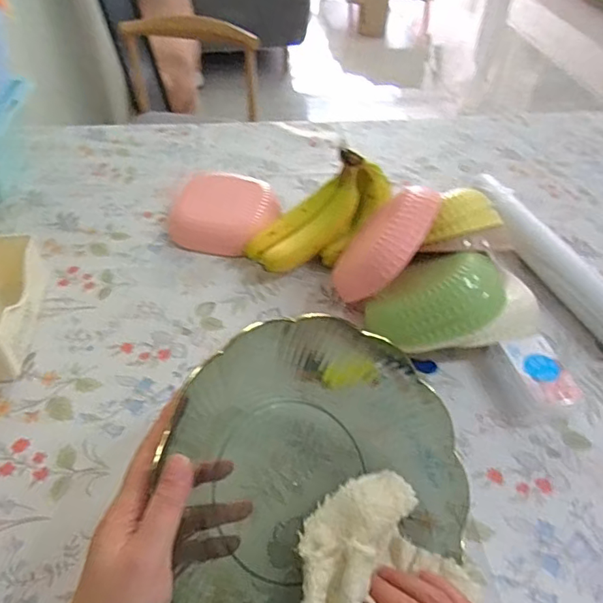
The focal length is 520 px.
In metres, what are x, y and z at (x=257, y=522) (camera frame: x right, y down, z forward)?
(-0.036, 0.181, 0.426)

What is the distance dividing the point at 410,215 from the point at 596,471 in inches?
11.55

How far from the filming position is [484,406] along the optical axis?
0.513 meters

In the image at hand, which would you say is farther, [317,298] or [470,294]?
[317,298]

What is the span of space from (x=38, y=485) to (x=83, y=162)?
1.763ft

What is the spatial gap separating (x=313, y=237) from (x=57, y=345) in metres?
0.311

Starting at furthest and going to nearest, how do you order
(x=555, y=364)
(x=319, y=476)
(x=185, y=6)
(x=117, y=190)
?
(x=185, y=6) > (x=117, y=190) > (x=555, y=364) > (x=319, y=476)

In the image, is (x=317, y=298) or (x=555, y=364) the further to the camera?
(x=317, y=298)

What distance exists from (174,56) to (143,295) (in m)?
1.913

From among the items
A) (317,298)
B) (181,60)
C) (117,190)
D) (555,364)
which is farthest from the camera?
(181,60)

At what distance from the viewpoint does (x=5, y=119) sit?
72.1 centimetres

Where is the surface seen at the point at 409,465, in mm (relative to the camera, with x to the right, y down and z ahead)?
(97, 147, 465)

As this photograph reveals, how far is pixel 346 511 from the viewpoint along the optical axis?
1.298 feet

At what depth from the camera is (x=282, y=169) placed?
81.4 centimetres

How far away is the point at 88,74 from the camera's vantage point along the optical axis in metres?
1.788

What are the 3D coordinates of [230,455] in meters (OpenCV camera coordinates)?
(-0.063, 0.136, 0.459)

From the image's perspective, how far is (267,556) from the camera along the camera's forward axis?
1.352 ft

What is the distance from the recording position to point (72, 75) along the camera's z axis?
1755 millimetres

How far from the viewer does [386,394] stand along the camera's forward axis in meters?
0.517

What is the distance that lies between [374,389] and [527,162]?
53.6 cm

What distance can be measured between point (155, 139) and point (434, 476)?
695 millimetres

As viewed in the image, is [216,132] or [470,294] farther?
[216,132]

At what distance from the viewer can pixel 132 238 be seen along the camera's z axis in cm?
68.6
